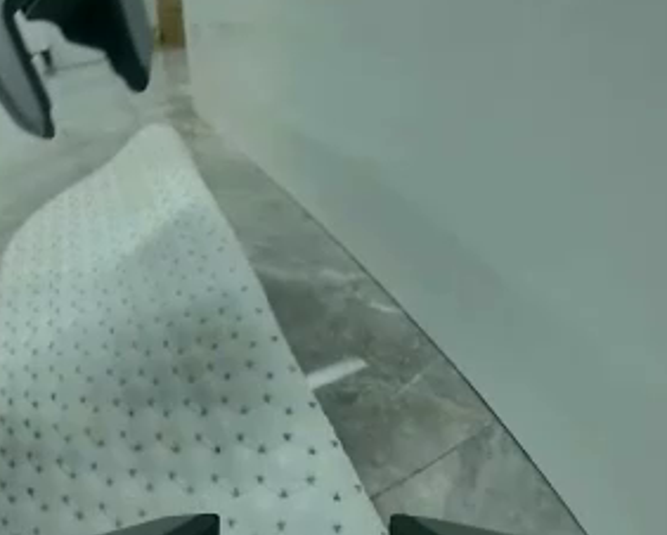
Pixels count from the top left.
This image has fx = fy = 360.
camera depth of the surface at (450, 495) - 17 centimetres
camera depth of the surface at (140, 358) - 21 centimetres
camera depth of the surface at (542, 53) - 15 centimetres
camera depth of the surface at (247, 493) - 15 centimetres
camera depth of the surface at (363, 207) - 30 centimetres
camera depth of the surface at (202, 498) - 15 centimetres
